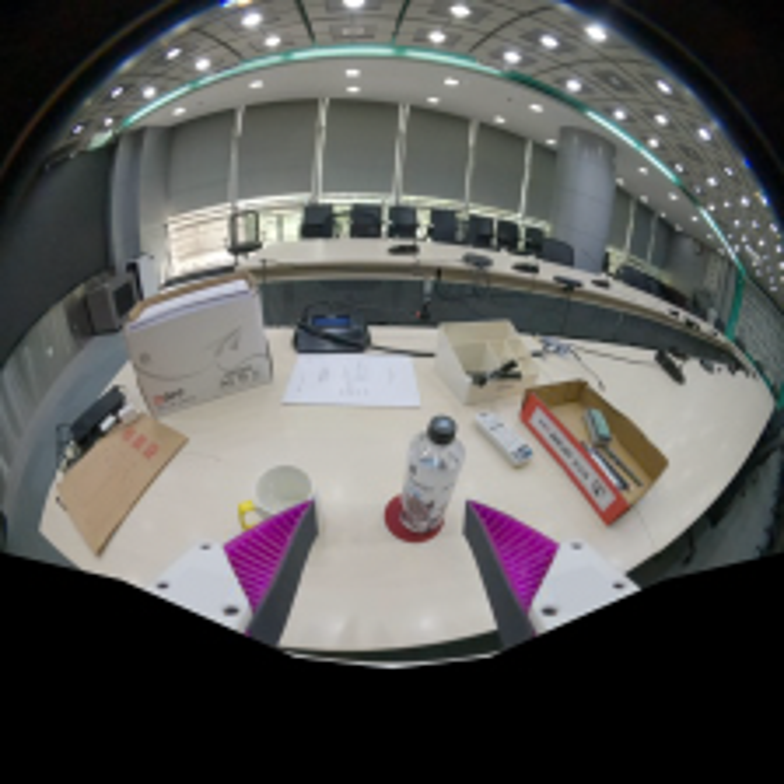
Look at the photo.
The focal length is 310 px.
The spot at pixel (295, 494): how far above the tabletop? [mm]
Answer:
39
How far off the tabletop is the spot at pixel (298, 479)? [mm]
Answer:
71
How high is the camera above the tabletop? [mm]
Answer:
410
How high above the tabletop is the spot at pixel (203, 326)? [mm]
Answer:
185
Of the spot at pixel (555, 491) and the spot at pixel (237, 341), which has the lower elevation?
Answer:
spot at pixel (555, 491)
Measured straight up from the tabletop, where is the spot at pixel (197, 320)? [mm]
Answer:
202
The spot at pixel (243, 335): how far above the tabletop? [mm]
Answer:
140
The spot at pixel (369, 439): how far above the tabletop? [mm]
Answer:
0
